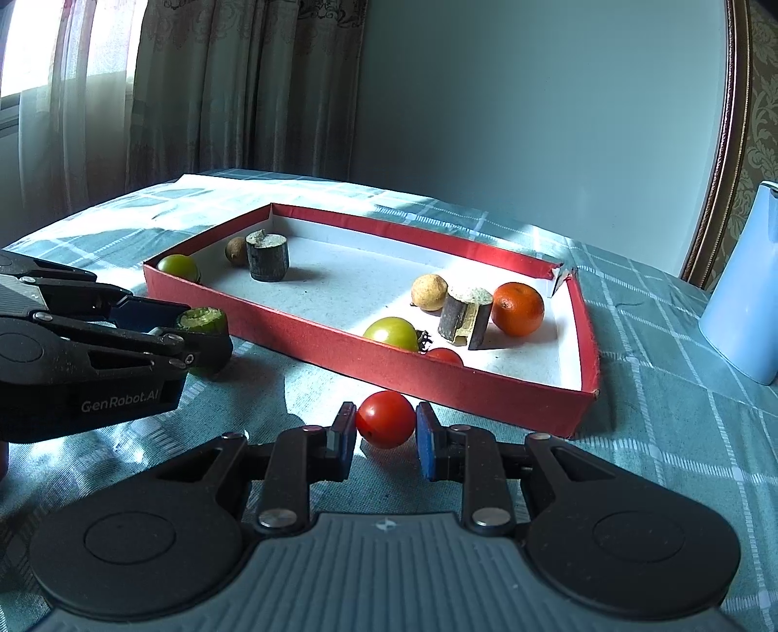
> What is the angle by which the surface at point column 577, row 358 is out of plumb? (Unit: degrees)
12 degrees
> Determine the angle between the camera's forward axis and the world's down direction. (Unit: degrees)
58 degrees
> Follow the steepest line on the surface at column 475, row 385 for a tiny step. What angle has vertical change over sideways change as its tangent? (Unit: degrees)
82 degrees
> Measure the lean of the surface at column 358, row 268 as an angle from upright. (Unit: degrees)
89 degrees
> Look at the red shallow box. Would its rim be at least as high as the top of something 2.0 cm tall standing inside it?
yes
